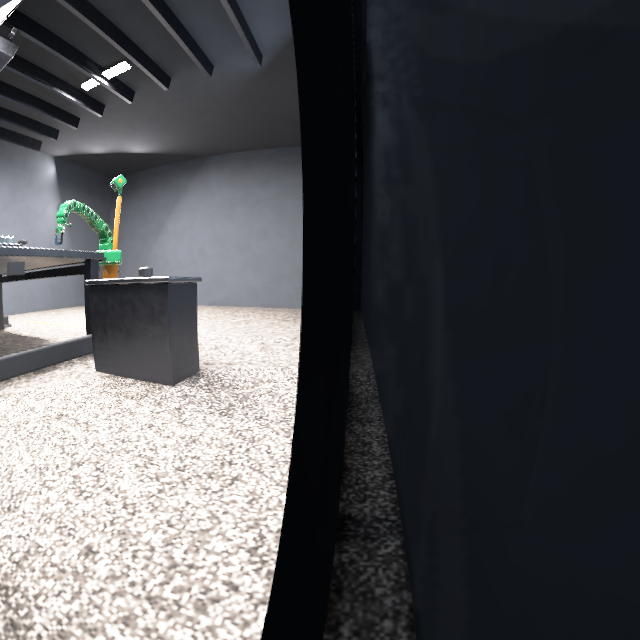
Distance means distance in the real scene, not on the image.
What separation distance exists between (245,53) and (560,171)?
4.244 meters

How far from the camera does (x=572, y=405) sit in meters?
0.133

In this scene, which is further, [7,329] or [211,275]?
[211,275]

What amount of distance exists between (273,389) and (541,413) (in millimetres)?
1365

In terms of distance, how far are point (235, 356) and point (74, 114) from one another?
208.38 inches

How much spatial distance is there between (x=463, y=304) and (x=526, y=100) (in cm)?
26.0

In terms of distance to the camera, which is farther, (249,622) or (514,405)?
(249,622)

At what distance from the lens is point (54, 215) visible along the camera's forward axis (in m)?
4.471

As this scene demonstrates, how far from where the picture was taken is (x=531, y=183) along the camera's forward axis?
7.04 inches

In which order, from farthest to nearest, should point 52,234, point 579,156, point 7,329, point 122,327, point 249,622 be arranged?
point 52,234 → point 7,329 → point 122,327 → point 249,622 → point 579,156

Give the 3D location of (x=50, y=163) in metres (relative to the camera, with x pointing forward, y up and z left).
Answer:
(3.948, 3.517, 6.056)

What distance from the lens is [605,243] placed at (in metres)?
0.107

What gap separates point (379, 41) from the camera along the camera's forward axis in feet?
3.741

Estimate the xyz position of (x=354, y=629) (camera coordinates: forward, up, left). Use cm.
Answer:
(28.6, -50.2, -5.6)

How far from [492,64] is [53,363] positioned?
2.299m

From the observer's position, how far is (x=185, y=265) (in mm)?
6237

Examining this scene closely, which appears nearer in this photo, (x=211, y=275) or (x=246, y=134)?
(x=246, y=134)

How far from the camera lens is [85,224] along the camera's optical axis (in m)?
5.519

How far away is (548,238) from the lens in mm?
166

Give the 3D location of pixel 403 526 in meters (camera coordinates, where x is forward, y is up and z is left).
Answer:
(0.530, -0.463, -0.187)

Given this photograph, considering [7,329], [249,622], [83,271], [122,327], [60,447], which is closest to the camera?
[249,622]

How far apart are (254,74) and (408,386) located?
4.470m

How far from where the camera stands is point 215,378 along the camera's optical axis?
1.551m
